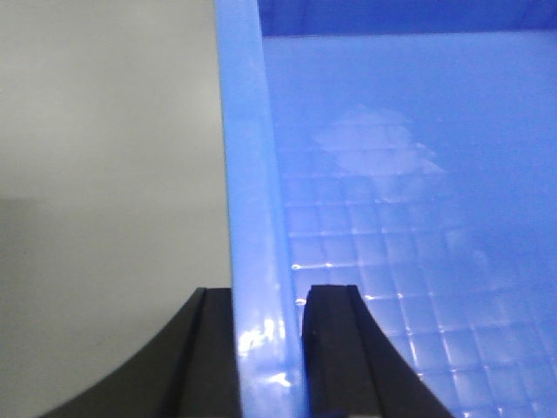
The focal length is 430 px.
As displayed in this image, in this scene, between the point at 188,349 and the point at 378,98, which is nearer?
the point at 188,349

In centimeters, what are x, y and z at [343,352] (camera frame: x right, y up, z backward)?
(1.5, -3.3, -8.7)

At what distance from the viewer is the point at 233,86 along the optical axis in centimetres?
13.1

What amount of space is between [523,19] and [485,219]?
0.192 metres

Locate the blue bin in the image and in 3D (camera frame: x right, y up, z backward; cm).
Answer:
[392,218], at (7.9, -1.8, -27.4)

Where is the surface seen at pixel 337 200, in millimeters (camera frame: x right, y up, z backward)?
(45, -7, -279)

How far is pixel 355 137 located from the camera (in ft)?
0.978

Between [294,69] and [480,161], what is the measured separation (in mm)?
151

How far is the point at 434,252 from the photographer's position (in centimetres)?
25.0

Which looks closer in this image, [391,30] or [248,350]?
[248,350]

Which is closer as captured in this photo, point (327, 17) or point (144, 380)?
point (144, 380)

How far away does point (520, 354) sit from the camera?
0.264m

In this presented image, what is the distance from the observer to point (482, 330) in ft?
0.837

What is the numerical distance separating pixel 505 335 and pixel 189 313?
0.237 meters

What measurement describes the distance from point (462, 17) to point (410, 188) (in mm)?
173

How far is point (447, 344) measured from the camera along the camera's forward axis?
247mm

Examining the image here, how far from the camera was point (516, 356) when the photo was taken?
263 millimetres

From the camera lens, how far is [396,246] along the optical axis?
0.267 metres
